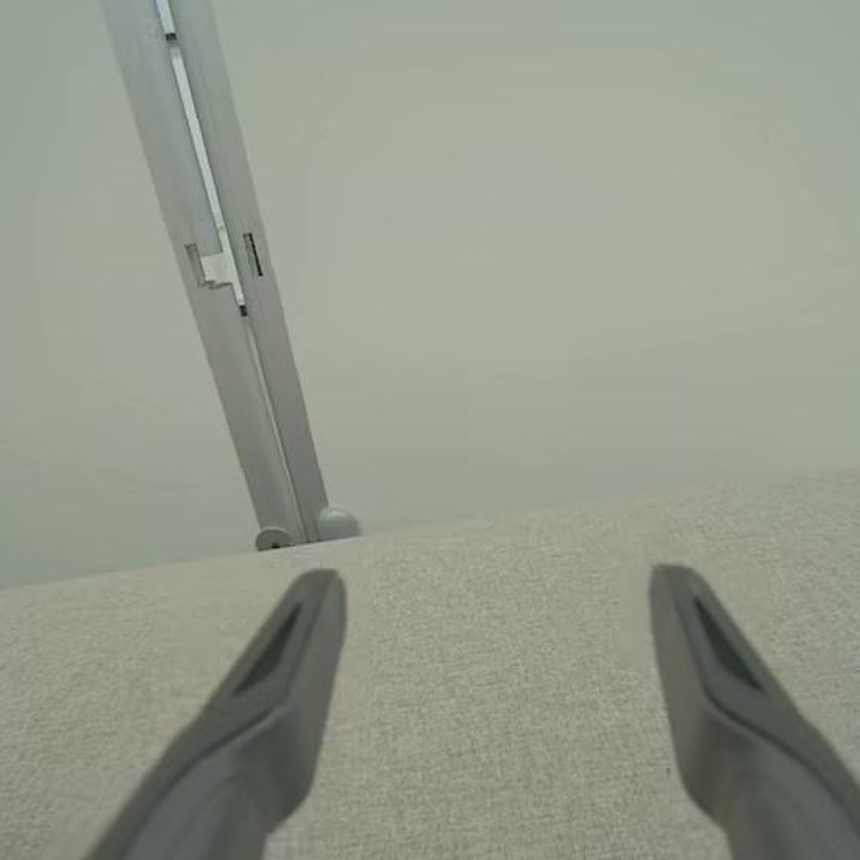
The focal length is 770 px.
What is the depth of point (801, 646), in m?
0.298
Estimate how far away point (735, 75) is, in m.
0.592
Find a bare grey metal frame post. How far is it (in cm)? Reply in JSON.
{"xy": [153, 21], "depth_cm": 55.5}
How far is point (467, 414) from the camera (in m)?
0.712
